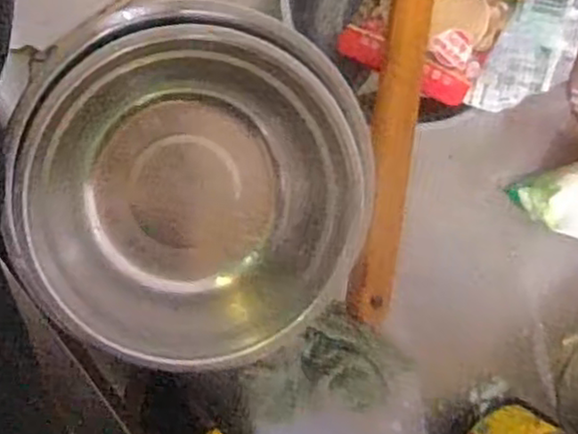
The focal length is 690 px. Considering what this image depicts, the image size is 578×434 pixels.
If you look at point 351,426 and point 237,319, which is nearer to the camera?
point 237,319

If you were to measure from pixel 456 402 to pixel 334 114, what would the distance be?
1.304ft

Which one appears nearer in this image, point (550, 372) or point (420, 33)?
point (420, 33)

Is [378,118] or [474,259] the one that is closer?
[378,118]

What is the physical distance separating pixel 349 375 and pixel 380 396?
0.159ft

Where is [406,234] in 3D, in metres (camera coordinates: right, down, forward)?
(0.113, 0.018, 0.711)

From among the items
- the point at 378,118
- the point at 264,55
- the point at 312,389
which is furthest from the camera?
the point at 312,389

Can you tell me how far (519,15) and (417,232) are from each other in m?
0.215

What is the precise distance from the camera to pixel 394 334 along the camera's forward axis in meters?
0.715

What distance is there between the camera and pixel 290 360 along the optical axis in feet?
2.222

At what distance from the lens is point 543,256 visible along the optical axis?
29.18 inches

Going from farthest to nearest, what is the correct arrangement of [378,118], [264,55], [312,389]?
[312,389], [378,118], [264,55]

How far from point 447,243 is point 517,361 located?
142 millimetres

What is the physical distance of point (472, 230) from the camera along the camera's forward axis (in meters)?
0.728

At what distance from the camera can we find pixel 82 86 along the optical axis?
43.6 cm

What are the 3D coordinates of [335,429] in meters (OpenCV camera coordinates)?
(0.044, 0.212, 0.704)

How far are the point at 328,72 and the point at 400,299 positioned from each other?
0.317 meters

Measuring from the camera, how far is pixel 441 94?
0.616 meters

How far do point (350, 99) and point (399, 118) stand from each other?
0.384 feet

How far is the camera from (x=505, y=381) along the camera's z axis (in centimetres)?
74.5

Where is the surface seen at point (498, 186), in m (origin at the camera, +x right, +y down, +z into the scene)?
(0.201, -0.030, 0.724)

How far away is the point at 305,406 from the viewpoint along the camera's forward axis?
0.694 m

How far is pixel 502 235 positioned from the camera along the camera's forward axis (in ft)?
2.401
